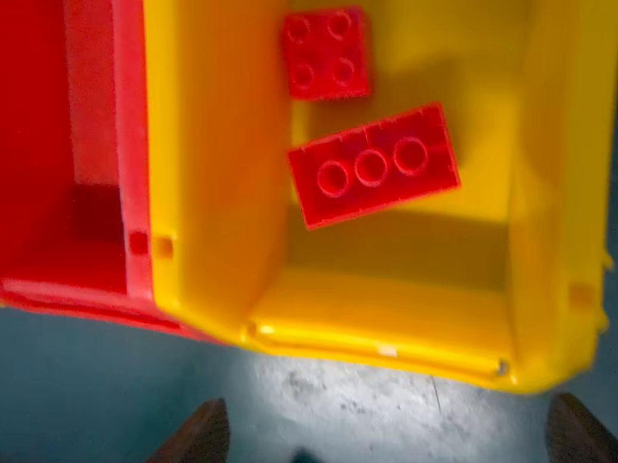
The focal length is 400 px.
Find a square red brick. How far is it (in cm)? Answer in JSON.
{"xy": [327, 54], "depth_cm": 15.2}
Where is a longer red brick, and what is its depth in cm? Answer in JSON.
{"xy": [373, 164], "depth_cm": 15.3}
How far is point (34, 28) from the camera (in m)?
0.18
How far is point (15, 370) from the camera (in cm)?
24.4
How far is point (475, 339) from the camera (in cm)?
14.0
